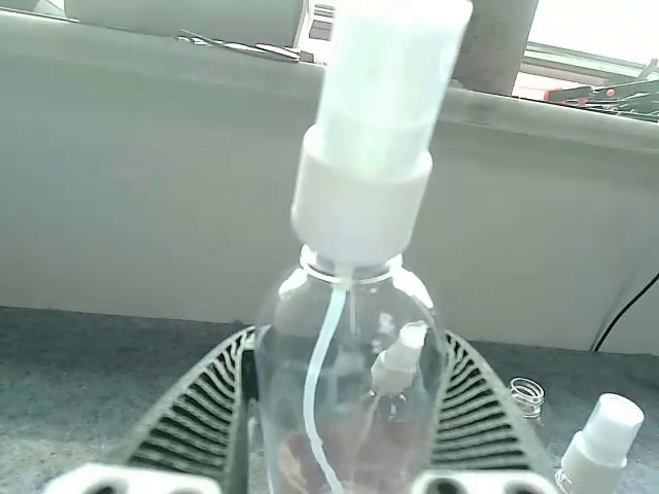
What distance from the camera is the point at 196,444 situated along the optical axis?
0.083 meters

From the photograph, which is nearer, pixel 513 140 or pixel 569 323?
pixel 513 140

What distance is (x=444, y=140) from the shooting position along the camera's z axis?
0.441m

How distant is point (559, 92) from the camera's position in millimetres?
433

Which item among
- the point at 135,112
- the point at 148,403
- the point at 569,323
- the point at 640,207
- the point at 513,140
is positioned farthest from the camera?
the point at 569,323

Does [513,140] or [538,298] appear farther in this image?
[538,298]

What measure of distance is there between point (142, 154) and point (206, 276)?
0.130m

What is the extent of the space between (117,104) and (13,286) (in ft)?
0.694

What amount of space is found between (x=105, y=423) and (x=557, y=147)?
45.6 cm

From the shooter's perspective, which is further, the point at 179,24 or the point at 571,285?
the point at 571,285

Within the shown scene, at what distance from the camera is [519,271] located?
0.506 meters

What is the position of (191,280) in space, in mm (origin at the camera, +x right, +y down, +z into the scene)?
(-151, 33, 468)

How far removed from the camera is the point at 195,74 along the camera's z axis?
15.36 inches

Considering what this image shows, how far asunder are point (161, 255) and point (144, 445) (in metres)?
0.404

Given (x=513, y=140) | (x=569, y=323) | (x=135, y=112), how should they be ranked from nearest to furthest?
(x=135, y=112)
(x=513, y=140)
(x=569, y=323)

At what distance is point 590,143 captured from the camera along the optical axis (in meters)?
0.446

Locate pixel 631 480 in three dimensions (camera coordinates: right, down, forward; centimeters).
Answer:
(22.6, 18.1, 35.9)

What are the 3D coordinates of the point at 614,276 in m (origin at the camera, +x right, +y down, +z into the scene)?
(0.305, 0.032, 0.520)

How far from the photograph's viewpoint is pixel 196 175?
1.412ft

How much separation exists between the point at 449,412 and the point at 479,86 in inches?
15.56

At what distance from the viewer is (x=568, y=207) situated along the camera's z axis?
18.97 inches

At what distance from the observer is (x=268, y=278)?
18.73 inches

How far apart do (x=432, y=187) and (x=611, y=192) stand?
0.187m
